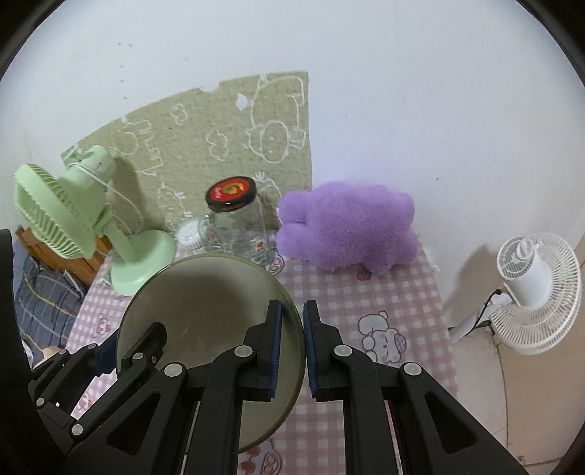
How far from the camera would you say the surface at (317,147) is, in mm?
From where the picture was taken, the surface at (317,147) is about 317 mm away.
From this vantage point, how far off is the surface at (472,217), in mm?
Measured from the camera, the surface at (472,217) is 372 mm away.
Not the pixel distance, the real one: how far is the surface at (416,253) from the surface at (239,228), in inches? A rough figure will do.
The real-world distance between the surface at (416,253) and the surface at (239,228) is approximately 11 in.
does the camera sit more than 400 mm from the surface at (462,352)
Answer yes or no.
yes
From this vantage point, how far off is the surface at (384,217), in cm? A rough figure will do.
Measured from the camera, the surface at (384,217) is 30 cm away.
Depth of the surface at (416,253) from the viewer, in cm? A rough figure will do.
The range from the camera to the surface at (416,253) is 32 cm.
